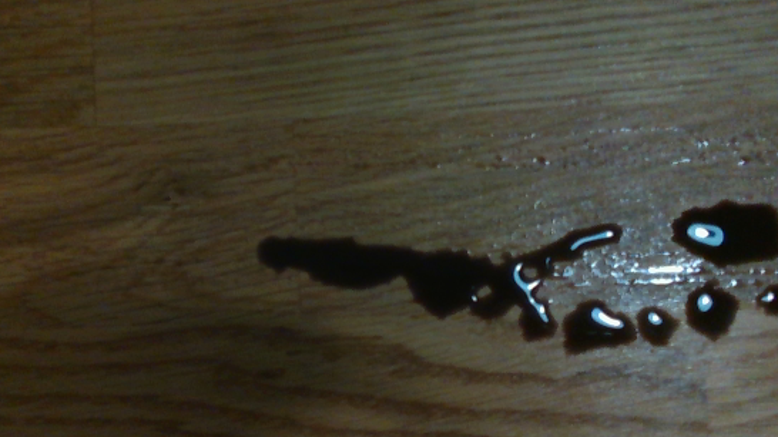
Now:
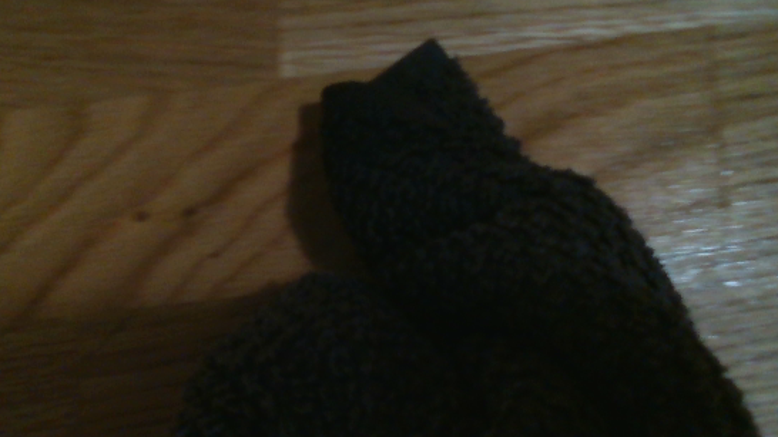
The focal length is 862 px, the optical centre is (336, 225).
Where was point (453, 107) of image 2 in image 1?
out of view
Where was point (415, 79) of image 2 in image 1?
out of view
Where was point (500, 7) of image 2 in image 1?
out of view
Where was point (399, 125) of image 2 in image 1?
out of view
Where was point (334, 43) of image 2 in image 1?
out of view
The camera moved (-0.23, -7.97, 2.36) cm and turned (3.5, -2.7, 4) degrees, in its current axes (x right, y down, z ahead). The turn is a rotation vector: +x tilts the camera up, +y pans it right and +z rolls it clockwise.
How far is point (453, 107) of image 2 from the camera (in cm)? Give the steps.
In image 1: out of view, so can't triangulate
Depth by eye: about 18.6 cm
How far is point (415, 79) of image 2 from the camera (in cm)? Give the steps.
In image 1: out of view, so can't triangulate
Depth by eye: about 19.3 cm
